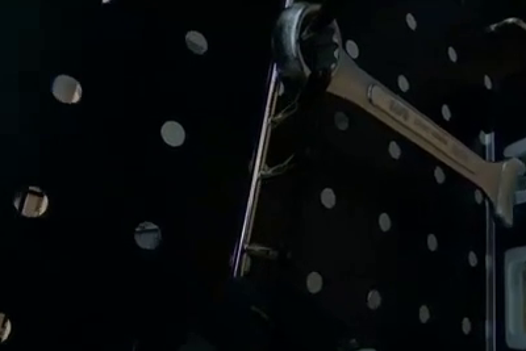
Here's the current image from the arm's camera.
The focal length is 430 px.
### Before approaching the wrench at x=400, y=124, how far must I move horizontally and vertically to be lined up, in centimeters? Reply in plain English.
The offset is 5.0cm to the right and 3.8cm up.

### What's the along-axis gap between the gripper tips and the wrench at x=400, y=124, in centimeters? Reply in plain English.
Looks like 5.8cm.

